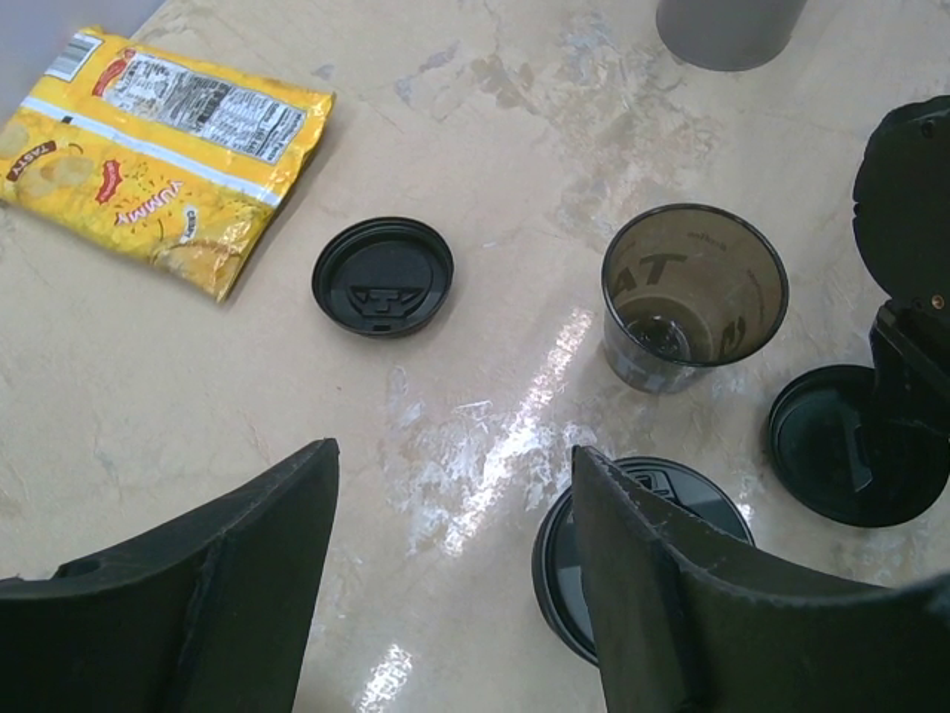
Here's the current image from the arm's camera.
> Is the yellow snack bag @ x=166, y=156 leftward or rightward of the gripper?
Left
> Forward gap along the gripper's axis between gripper tips and the black lid @ x=383, y=271?
22.6 cm
> Looking at this frame, how far are the fingertips from the cup @ x=693, y=282?
24.3 cm
> How far forward is the yellow snack bag, measured from the fingertips along where the gripper points?
30.4 cm
> What's the left-right separation from the fingertips to the black lid @ x=383, y=271?
5.8 cm to the left
